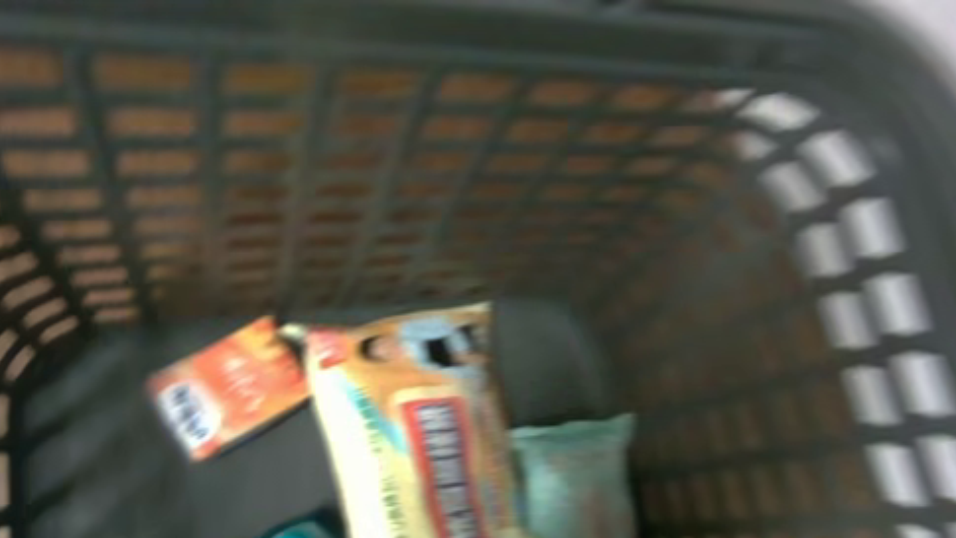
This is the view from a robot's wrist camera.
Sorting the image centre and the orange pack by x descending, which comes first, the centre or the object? the centre
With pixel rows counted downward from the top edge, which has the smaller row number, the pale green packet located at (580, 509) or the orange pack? the orange pack
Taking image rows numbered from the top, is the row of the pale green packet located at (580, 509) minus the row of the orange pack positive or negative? positive
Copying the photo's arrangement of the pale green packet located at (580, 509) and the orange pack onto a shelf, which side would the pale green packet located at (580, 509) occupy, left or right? right
